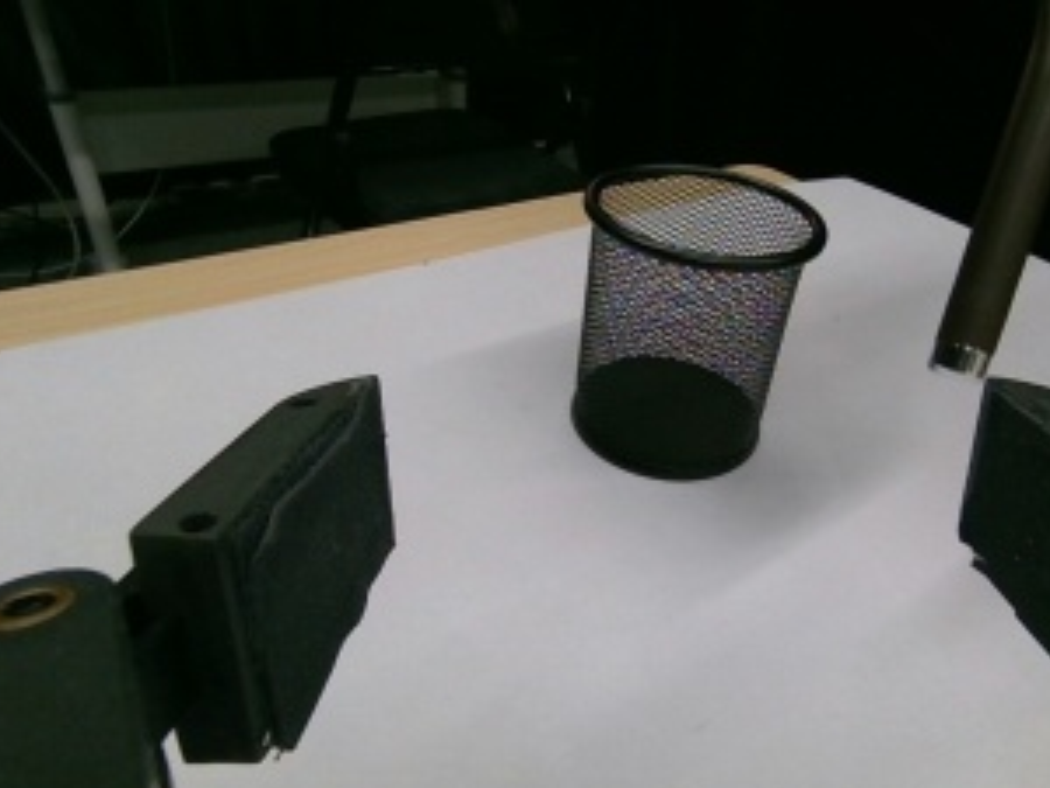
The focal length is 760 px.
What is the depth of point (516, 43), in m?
1.20
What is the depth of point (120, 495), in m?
0.26
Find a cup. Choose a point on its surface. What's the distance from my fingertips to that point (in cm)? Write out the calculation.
Where the fingertips would meet: pixel (699, 463), depth ~ 11.2 cm
Cup: pixel (694, 306), depth ~ 25.7 cm
Ahead = object depth - fingertip depth = 25.7 - 11.2 = 14.5 cm
Right of the fingertips ~ 1.2 cm
Down from the fingertips ~ -4.5 cm
Straight-line distance = sqrt(ahead**2 + right**2 + down**2) = sqrt(14.5**2 + 1.2**2 + (-4.5)**2) = 15.2 cm
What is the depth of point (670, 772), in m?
0.20
